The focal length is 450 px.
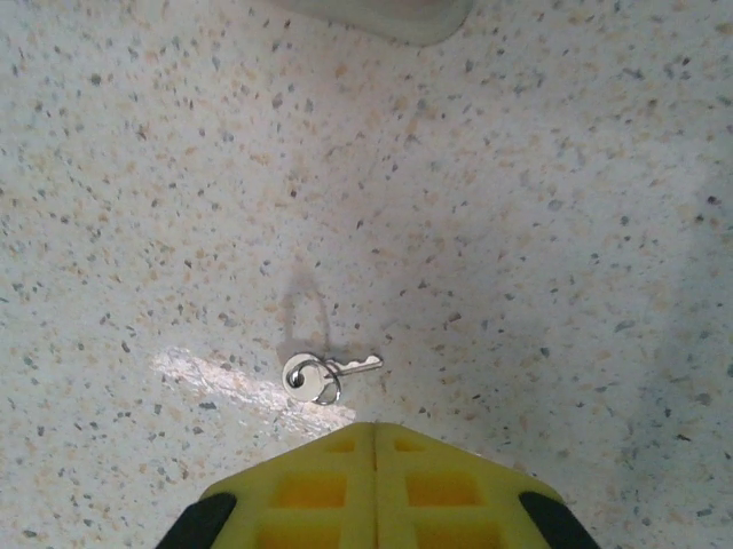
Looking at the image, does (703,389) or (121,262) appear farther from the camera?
(121,262)

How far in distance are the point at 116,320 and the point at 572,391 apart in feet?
0.464

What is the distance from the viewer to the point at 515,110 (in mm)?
120

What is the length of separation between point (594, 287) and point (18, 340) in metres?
0.186

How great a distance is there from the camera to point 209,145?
137 mm

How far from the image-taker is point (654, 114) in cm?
11.4

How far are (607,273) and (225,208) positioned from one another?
111 millimetres

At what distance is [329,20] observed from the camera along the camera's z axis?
0.128 m

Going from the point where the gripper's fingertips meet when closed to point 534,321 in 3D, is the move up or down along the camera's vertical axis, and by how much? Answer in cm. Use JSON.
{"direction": "up", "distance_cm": 2.3}

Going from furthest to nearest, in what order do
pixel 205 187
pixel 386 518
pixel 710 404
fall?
pixel 205 187
pixel 710 404
pixel 386 518

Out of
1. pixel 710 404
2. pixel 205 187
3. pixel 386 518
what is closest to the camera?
pixel 386 518

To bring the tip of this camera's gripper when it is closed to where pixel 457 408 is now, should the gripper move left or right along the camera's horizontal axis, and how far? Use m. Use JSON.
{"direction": "right", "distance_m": 0.024}

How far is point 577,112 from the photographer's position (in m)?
0.117

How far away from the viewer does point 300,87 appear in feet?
0.429

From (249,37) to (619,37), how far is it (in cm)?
10.2

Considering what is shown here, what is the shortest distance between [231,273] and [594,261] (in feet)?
0.341

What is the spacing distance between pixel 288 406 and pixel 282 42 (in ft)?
0.357

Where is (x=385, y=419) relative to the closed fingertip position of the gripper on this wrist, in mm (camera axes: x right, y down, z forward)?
(4, 7, 38)

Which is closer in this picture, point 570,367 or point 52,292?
point 570,367

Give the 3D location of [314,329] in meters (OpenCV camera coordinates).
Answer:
(-0.016, 0.015, 0.134)

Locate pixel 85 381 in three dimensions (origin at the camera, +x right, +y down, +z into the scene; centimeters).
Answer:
(-9.5, 3.5, 15.0)

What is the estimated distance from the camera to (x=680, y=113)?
11.3 cm

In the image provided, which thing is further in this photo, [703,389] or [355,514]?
[703,389]

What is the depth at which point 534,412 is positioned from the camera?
123mm

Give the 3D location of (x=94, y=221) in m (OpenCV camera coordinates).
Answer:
(-0.090, -0.019, 0.146)

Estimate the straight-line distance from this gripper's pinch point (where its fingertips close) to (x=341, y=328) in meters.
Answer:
0.045

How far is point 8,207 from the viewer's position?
152mm
